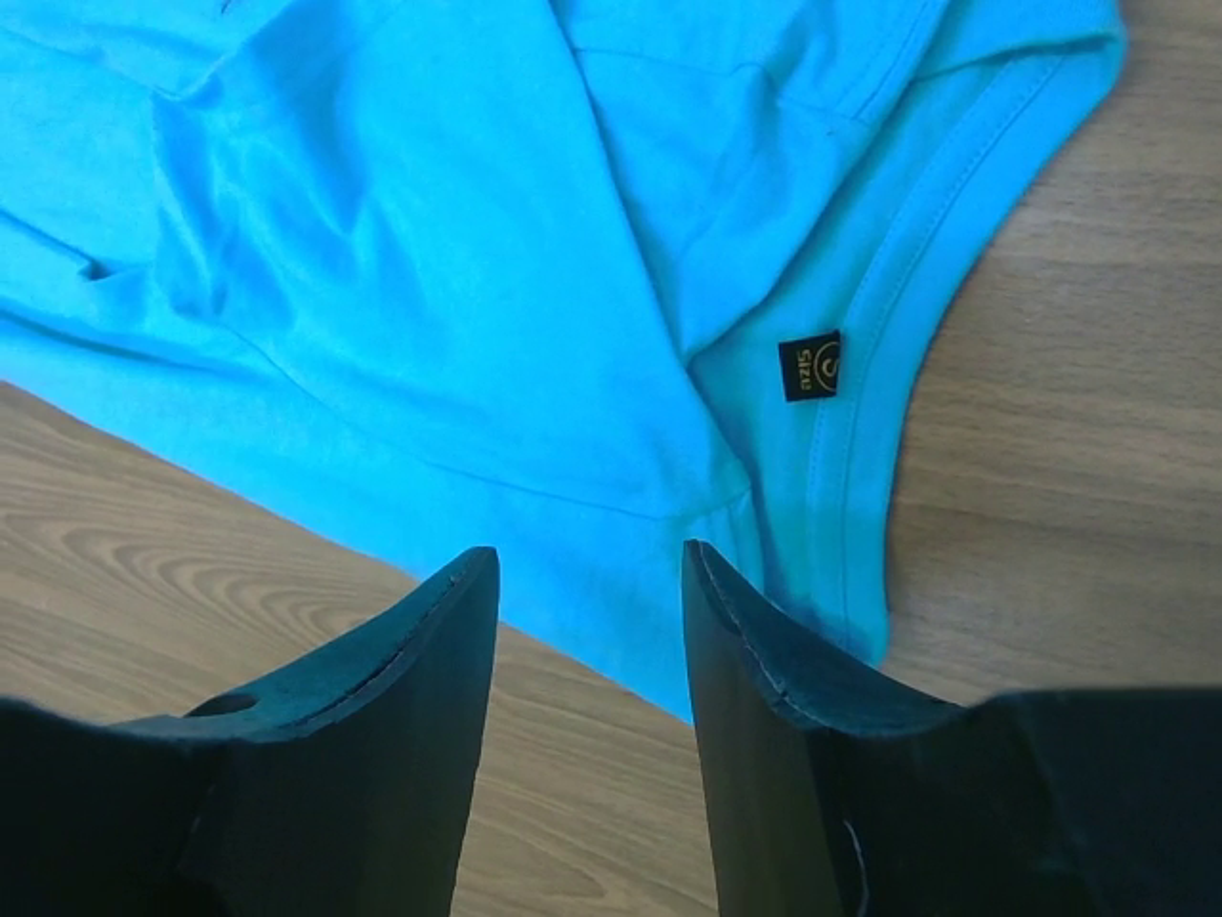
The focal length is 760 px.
> Estimate the camera-relative 3D coordinates of the small dark label. Units: inches. Axes: x forward, y right, z up.
(8.1, 2.1, 1.1)
